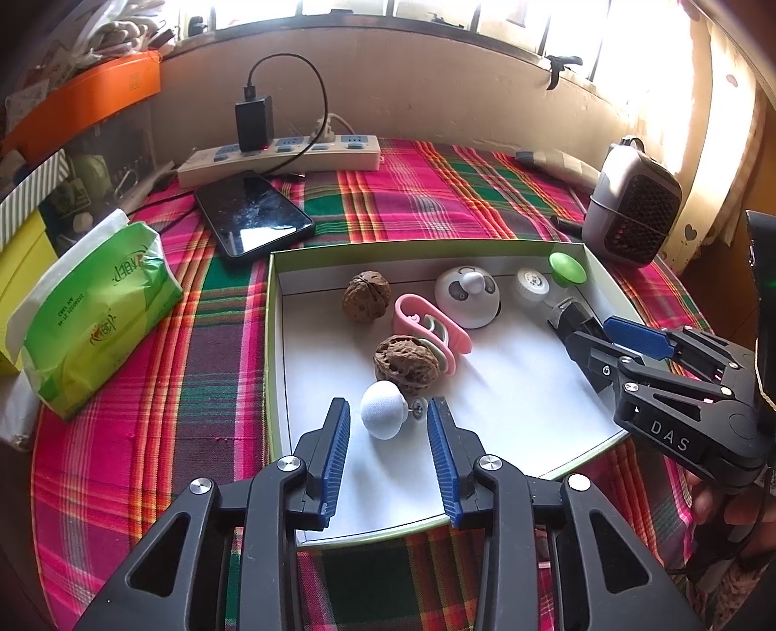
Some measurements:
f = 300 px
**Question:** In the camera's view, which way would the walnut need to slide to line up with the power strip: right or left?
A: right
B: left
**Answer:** B

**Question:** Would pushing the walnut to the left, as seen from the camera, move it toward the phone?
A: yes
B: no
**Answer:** A

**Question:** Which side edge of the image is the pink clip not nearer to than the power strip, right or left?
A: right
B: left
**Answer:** B

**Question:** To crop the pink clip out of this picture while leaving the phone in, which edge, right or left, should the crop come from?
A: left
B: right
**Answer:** B

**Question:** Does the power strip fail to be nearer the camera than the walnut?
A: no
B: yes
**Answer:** B

